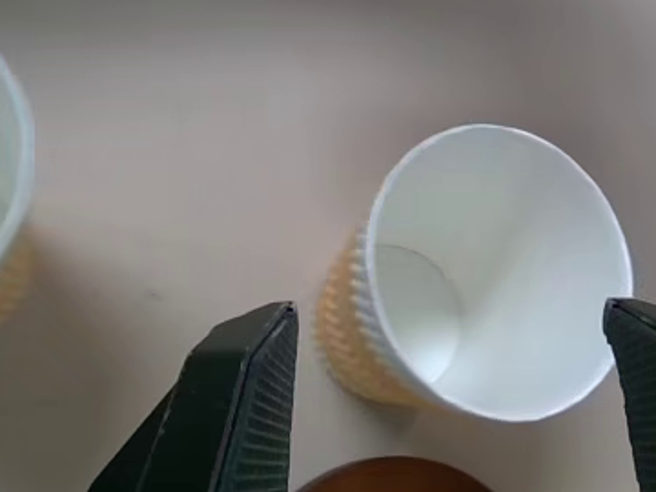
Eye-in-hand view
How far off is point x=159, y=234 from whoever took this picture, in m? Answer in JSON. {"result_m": 0.239}
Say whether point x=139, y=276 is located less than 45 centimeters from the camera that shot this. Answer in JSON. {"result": true}
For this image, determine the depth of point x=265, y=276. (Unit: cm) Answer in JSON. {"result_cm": 24.6}
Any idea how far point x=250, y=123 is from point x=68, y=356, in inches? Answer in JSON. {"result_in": 3.9}
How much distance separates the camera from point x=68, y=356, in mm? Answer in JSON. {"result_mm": 222}
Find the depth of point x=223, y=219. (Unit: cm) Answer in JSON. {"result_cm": 24.7}
